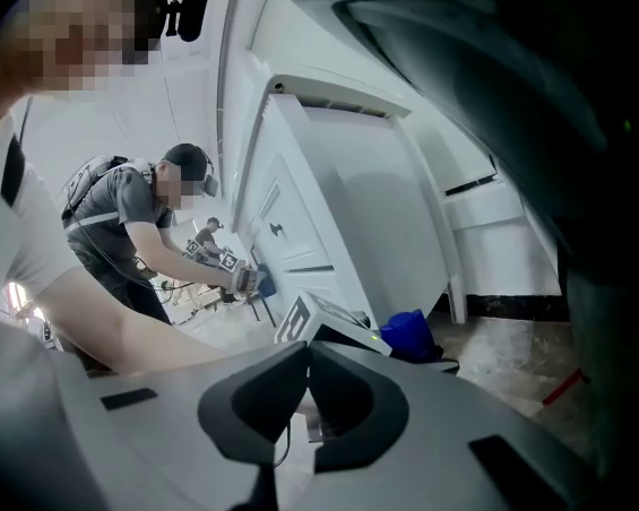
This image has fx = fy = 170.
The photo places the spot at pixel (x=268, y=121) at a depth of 25.1 centimeters.
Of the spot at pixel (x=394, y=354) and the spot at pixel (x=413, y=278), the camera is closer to the spot at pixel (x=394, y=354).
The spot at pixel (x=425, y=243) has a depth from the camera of 42.0 centimeters.
